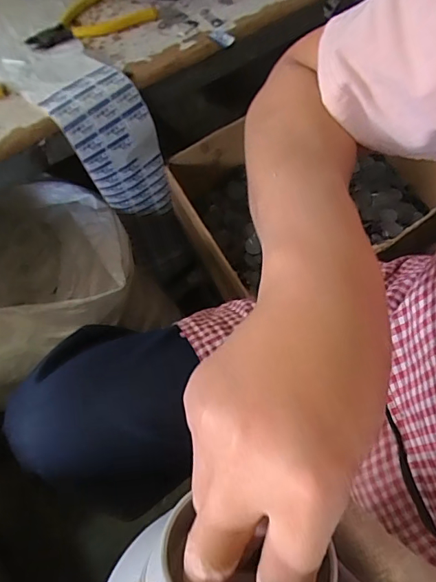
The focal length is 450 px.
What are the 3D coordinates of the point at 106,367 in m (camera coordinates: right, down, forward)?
(-0.097, 0.067, 0.394)

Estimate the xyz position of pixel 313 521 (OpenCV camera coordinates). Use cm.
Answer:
(3.0, 7.3, 14.4)

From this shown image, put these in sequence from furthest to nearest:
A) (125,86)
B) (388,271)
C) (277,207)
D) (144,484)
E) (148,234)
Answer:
1. (148,234)
2. (125,86)
3. (388,271)
4. (144,484)
5. (277,207)

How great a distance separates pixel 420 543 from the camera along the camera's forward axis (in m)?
0.321

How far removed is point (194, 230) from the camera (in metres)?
0.684

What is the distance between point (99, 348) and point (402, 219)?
1.973 ft

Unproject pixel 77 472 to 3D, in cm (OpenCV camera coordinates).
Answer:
(-11.7, 15.2, 37.9)

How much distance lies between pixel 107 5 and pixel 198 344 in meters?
0.542

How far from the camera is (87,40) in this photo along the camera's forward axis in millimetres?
596

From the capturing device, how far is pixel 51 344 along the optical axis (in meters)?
0.610

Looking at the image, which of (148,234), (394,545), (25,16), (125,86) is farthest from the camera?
(148,234)

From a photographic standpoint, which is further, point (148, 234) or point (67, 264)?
point (148, 234)

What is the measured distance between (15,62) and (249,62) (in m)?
0.310

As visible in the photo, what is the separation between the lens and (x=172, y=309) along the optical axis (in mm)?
890

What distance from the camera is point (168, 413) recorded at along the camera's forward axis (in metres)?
0.383

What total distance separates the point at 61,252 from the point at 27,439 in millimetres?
423

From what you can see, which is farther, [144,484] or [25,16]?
[25,16]

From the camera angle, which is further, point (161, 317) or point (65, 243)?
point (161, 317)

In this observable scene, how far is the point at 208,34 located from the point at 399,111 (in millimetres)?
413

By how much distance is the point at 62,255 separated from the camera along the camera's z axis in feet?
2.406

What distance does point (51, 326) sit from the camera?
2.005ft

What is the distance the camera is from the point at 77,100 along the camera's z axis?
1.721 feet

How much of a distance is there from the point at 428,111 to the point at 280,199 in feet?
0.334
